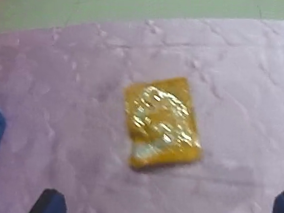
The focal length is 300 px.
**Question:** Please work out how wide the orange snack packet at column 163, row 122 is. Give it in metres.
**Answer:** Best guess: 0.060 meters.

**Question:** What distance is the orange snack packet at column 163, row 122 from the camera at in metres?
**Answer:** About 0.260 meters from the camera.

